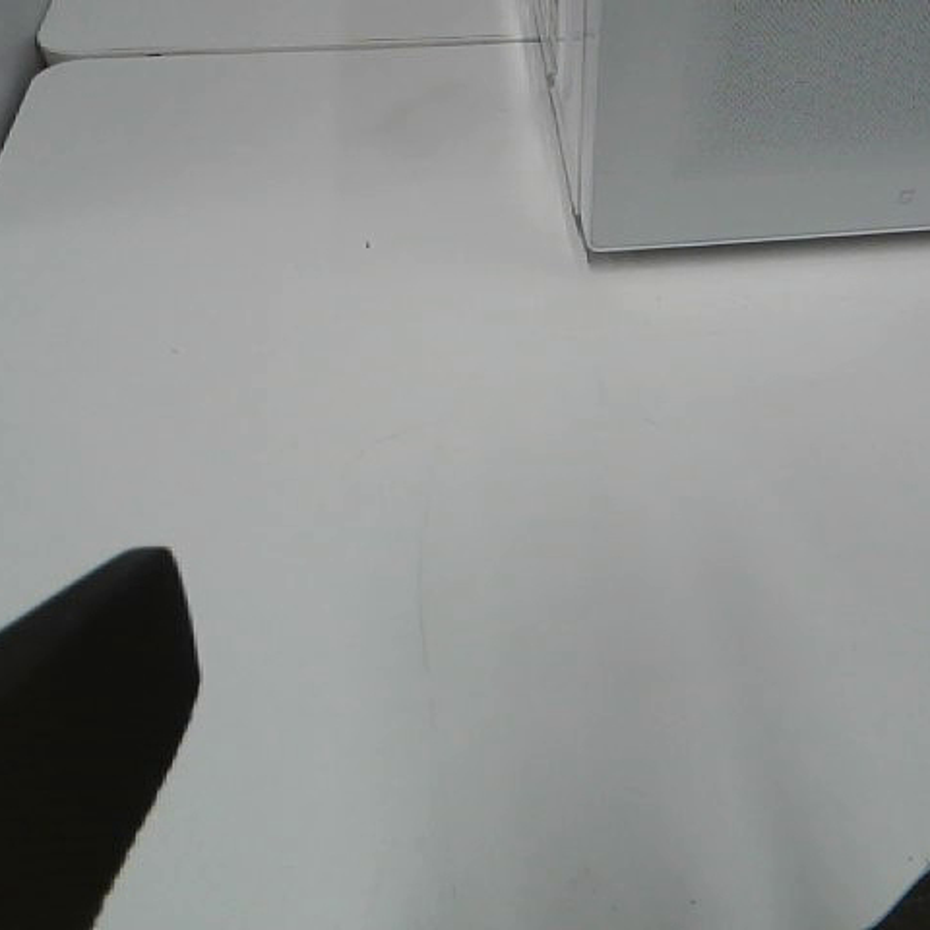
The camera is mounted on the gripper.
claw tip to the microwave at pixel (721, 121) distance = 39.6 cm
